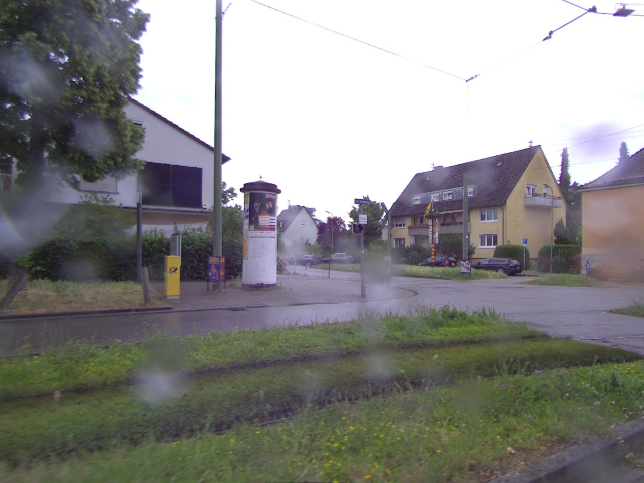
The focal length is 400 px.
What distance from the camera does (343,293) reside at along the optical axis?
586 inches

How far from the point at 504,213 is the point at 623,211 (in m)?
12.6

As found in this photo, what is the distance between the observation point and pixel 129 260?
56.0 ft

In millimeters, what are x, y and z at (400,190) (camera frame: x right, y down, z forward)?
(11686, -7275, 59712)

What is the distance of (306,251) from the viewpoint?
203 feet

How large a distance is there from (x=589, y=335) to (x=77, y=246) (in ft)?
56.9

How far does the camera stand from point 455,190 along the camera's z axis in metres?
48.6

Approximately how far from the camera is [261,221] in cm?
1546

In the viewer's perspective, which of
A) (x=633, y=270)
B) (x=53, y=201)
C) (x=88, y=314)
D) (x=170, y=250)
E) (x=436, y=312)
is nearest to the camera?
(x=436, y=312)

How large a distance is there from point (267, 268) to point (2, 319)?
8.57 m

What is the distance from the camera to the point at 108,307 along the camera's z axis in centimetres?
986

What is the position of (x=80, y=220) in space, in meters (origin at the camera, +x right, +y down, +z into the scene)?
(-10.69, -0.88, 17.34)

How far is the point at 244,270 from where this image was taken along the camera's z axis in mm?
15516

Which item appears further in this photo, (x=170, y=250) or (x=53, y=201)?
(x=53, y=201)

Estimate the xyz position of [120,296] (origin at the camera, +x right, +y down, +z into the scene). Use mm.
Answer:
(-5936, 1547, 11574)

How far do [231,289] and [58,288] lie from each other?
5452 millimetres

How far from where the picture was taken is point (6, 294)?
9222 mm

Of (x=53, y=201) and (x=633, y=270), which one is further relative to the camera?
(x=633, y=270)

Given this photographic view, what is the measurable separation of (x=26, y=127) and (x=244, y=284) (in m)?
9.52

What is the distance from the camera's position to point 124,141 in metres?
12.6

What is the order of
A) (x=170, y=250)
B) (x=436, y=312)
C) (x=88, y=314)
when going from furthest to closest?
1. (x=170, y=250)
2. (x=88, y=314)
3. (x=436, y=312)

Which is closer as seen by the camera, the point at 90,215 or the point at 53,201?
the point at 90,215

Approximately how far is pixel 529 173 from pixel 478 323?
43.8 meters
